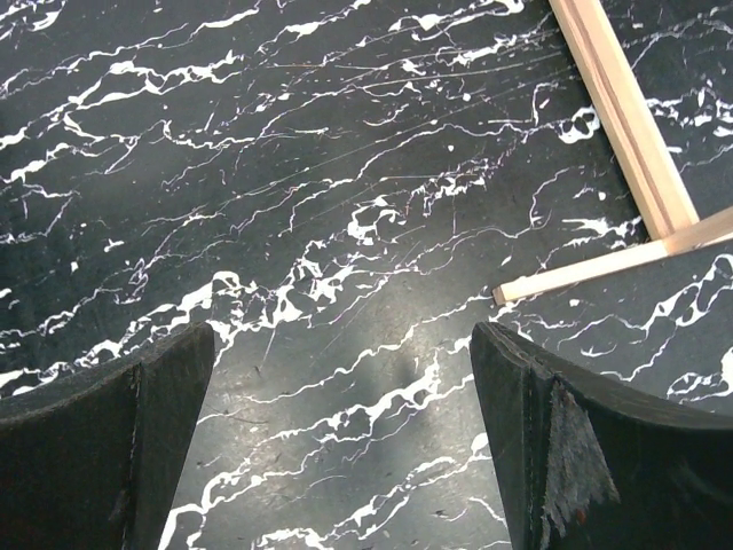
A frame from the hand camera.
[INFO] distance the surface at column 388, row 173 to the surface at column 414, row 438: 8.0 inches.
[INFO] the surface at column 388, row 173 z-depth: 14.3 inches.
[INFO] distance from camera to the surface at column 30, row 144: 14.8 inches.
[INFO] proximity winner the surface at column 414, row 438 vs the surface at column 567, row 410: The surface at column 567, row 410.
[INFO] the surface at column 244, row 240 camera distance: 14.0 inches.
